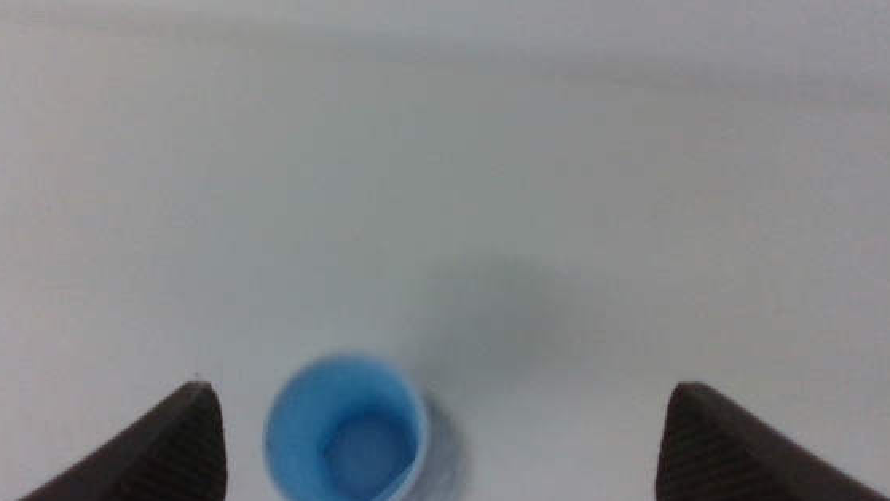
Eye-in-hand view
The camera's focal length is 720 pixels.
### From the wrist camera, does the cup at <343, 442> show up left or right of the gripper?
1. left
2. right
1.

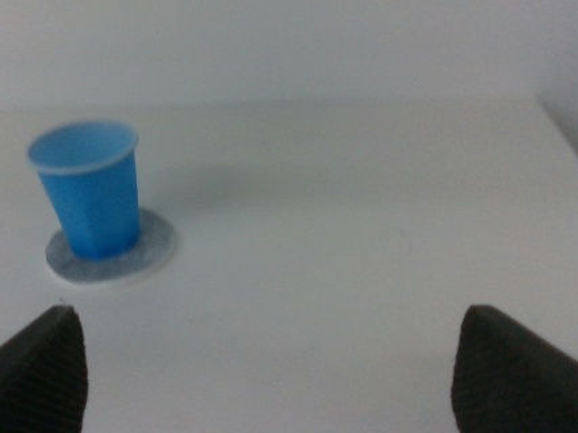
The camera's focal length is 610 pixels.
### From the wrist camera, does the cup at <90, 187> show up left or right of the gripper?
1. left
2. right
1.

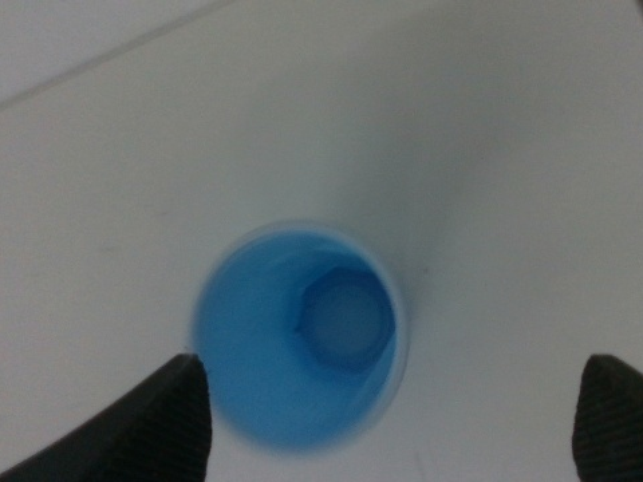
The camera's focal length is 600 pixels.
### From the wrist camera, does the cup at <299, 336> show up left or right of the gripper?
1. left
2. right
1.

